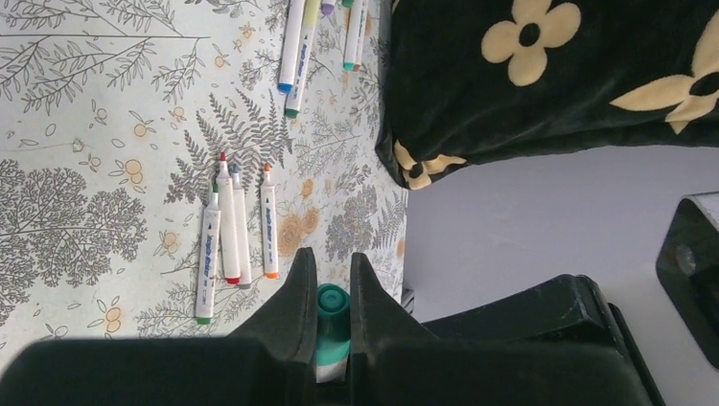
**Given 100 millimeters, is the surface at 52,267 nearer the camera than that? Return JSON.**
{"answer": false}

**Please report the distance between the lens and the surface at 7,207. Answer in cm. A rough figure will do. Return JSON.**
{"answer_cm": 20}

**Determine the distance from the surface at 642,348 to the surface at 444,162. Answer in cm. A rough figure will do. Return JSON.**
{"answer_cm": 51}

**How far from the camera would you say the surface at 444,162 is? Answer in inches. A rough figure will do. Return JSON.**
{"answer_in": 25}

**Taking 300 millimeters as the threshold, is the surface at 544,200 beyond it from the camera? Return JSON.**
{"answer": true}

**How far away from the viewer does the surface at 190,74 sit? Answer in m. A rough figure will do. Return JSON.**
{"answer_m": 0.29}

